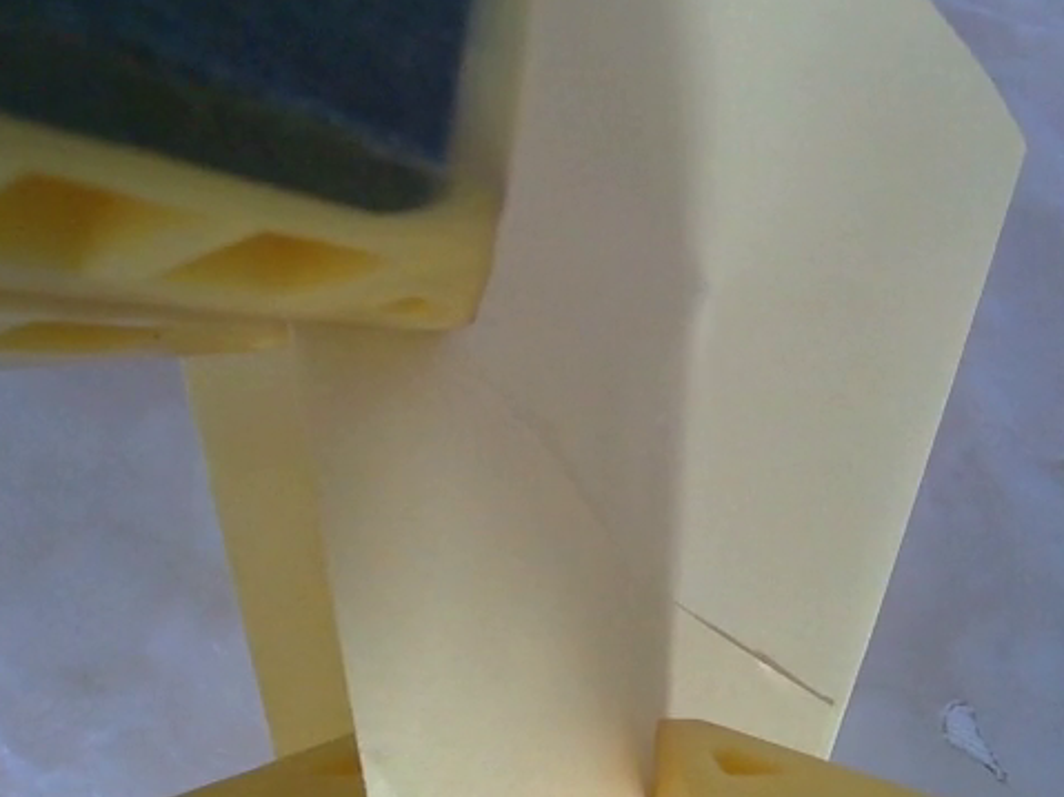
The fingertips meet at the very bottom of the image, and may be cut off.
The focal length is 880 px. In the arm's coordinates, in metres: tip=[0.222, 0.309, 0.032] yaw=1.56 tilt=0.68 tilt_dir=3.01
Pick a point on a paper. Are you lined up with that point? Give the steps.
Paper: at (723, 334)
Going straight down, the gripper lands at: (550, 763)
Error right in the image ≈ 0.025 m
Error up in the image ≈ 0.054 m
Image right, in the arm's axes = (cos(yaw), sin(yaw)) = (cos(1.56), sin(1.56)) = (0.011, 1.000)
Image up, in the arm's axes = (-sin(yaw), cos(yaw)) = (-1.000, 0.011)
Move = error right × image right + error up × image up = 0.025 × (0.011, 1.000) + 0.054 × (-1.000, 0.011) = (-0.054, 0.026) m
New position = tip + move = (0.222, 0.309) + (-0.054, 0.026) = (0.168, 0.335) m
Length of the move = √((-0.054)² + 0.026²) = 0.060 m
Lined up (within 0.02 m)? 0.060 ≥ 0.02, so no
